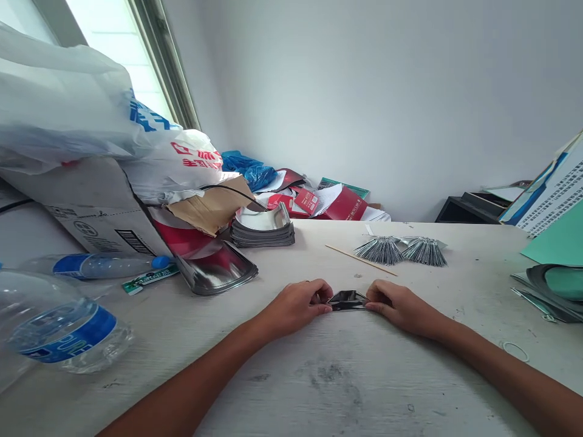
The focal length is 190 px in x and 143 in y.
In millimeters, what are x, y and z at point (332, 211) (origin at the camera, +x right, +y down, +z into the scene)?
(214, -51, 979)

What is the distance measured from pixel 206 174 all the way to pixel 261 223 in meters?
0.193

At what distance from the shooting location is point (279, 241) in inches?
19.68

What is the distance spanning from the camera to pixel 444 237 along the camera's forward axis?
50.1 cm

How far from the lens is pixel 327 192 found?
1.127 meters

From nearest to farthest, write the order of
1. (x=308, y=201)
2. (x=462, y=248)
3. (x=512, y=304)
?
(x=512, y=304), (x=462, y=248), (x=308, y=201)

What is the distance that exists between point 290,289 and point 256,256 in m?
0.191

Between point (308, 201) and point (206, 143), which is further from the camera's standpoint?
point (308, 201)

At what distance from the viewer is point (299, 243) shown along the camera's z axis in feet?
1.718

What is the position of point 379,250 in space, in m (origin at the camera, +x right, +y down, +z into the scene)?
(0.210, 0.100, 0.433)

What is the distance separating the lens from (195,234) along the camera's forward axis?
1.638 feet

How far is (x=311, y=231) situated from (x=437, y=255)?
1.084 feet

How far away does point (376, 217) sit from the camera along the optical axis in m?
1.078

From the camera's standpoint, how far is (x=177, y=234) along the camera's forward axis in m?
0.437

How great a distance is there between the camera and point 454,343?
231 millimetres

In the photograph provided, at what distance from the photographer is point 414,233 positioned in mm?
525

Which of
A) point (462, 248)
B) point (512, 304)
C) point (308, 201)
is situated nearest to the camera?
point (512, 304)

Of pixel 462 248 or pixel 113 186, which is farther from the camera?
pixel 462 248

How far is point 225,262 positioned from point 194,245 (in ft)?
0.389

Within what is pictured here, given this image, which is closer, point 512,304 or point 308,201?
point 512,304

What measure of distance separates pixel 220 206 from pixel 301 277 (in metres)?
0.286

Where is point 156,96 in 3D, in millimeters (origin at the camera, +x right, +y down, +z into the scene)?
(-475, -578, 754)

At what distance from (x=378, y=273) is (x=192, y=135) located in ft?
1.982
